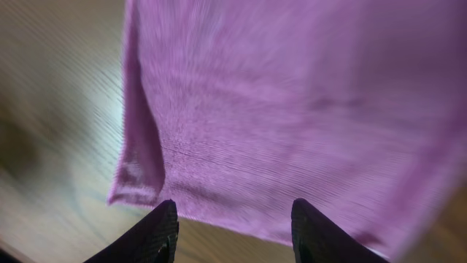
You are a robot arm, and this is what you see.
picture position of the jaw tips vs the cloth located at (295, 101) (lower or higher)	lower
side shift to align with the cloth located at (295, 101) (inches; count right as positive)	2.0
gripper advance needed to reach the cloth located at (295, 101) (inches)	4.4
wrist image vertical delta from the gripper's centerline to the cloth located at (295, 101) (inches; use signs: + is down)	-0.5
